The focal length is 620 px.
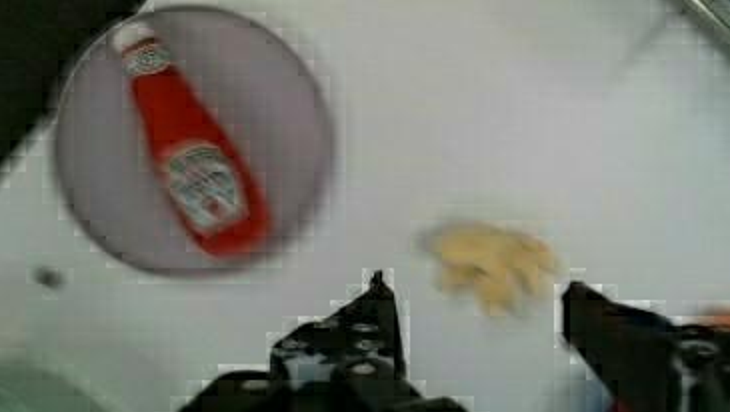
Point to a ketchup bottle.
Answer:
(189,169)

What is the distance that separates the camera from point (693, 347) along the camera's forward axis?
127 mm

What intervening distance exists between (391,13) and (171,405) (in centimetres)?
39.4

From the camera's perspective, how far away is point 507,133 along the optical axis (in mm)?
546

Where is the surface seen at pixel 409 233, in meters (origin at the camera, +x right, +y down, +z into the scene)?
(0.039, 0.024, 0.547)

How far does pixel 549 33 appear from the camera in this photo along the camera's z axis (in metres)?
0.539

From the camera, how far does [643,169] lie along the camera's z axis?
0.533 m

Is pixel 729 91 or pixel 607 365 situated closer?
pixel 607 365

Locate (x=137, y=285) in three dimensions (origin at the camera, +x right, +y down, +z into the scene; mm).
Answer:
(-197, 68, 534)

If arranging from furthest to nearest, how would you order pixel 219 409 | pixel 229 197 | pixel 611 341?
pixel 229 197, pixel 611 341, pixel 219 409

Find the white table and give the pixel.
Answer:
(491, 93)

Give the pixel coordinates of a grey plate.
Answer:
(281, 103)

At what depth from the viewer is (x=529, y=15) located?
0.540 meters

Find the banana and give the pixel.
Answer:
(493,261)

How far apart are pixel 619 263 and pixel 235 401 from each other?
0.497 m

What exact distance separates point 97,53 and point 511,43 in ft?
1.173

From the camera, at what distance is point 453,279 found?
0.541 meters

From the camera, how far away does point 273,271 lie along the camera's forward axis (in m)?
0.538

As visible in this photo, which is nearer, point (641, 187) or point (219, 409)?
point (219, 409)

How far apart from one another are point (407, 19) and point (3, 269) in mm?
410

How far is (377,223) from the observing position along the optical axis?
1.791 feet
